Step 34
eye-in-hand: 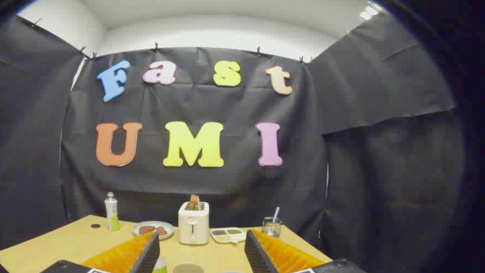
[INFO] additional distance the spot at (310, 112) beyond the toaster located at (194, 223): 0.652 m
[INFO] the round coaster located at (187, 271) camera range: 0.339 m
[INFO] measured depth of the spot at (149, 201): 0.814 m
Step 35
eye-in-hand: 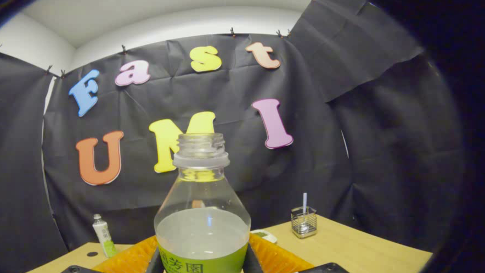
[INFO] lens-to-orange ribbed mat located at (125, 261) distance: 0.061 m
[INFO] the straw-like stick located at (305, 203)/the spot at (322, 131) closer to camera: the straw-like stick located at (305, 203)
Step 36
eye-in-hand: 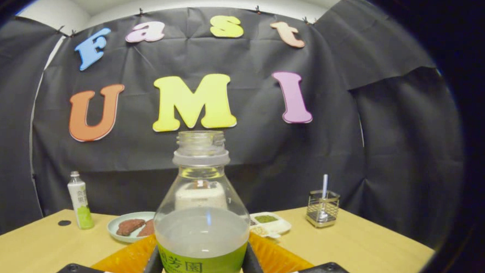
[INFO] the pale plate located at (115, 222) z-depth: 0.363 m
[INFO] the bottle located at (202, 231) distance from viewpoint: 0.079 m
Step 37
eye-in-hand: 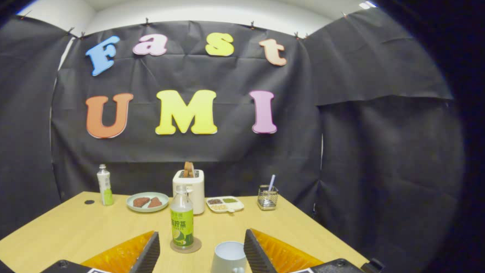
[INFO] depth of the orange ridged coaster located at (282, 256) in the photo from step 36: 0.087 m
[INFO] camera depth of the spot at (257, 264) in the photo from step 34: 0.094 m
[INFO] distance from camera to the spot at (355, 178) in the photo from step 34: 0.869 m
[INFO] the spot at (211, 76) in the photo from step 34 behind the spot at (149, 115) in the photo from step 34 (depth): 0.172 m
